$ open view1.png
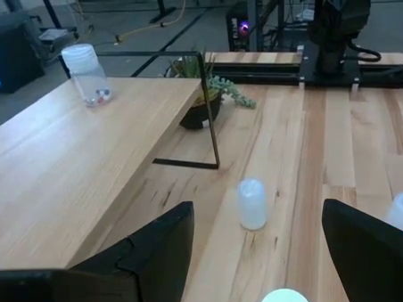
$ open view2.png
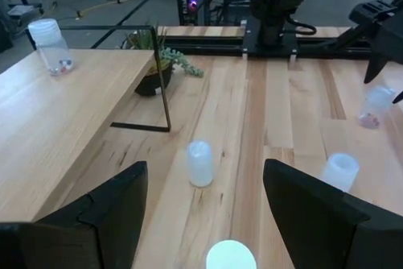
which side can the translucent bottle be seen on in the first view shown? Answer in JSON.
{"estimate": "left"}
